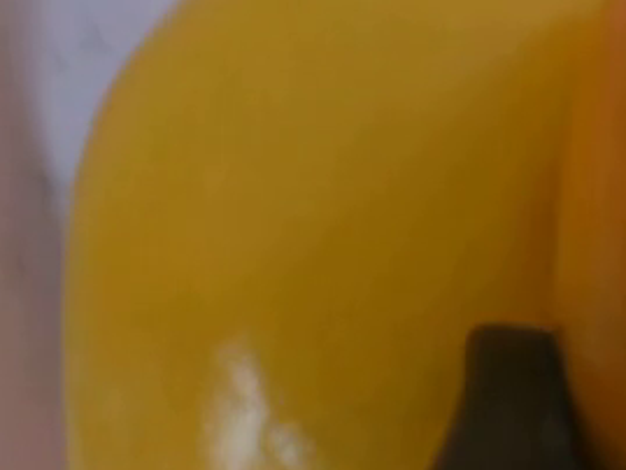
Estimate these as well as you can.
Between point (12,219) and point (515,385), the object deeper in the scene is point (12,219).
The distance from the camera to point (24,324) comes out to 20 cm.
Looking through the camera, point (12,254) is about 19 cm away.
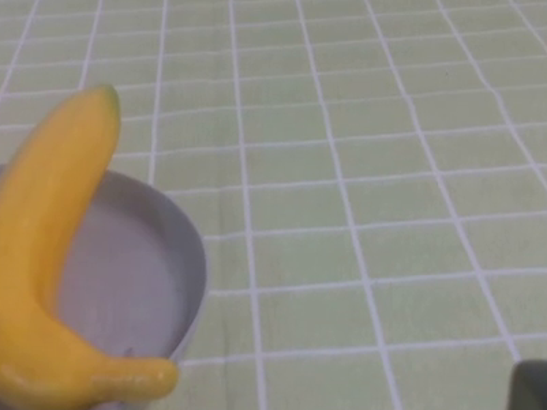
Between point (229,290) and point (163,98), the object deeper in the scene is point (163,98).
The distance from the camera to point (40,18) comes out to 59 cm.
Looking through the camera, point (517,353) is about 32 cm away.
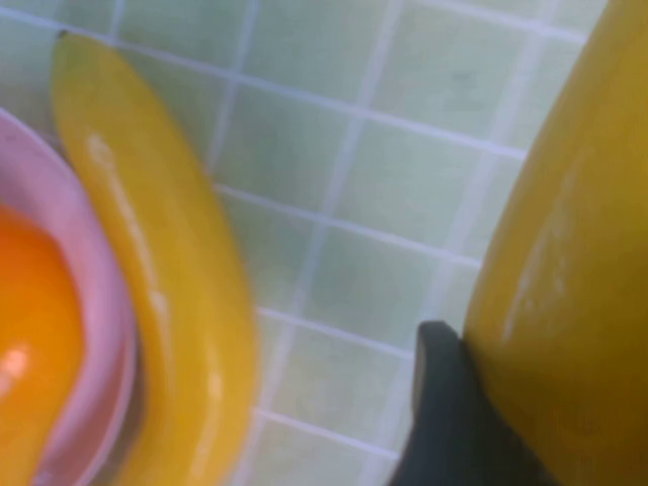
Between point (93,415) and point (196,244), the object deeper in the scene is point (93,415).
The distance from the camera to point (92,335) comes out to 22 cm.
Looking through the camera, point (95,336) is about 22 cm away.
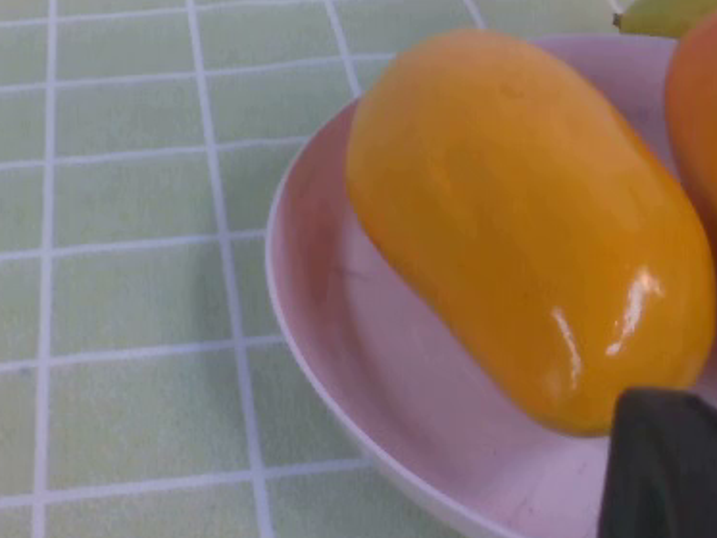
Between point (512,494) and point (331,248), the object deeper in the scene is point (331,248).
The distance from the camera to point (156,535) comes out to 25 cm.
Looking through the camera, point (95,525) is about 25 cm away.
